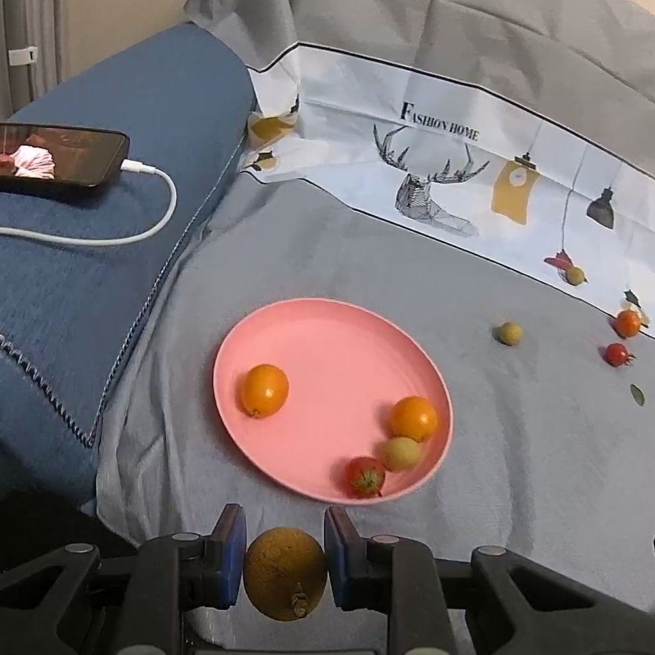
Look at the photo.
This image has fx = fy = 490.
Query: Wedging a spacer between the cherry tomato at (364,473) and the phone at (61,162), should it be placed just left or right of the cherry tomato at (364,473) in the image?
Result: left
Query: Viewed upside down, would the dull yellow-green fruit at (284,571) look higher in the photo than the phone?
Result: yes
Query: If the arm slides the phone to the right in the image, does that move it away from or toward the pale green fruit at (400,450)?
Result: toward
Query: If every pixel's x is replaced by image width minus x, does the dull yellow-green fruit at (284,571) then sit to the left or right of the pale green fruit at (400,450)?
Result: right
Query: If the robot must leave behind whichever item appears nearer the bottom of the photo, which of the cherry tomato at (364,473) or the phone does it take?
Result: the phone
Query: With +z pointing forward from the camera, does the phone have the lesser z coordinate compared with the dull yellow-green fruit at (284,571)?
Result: no
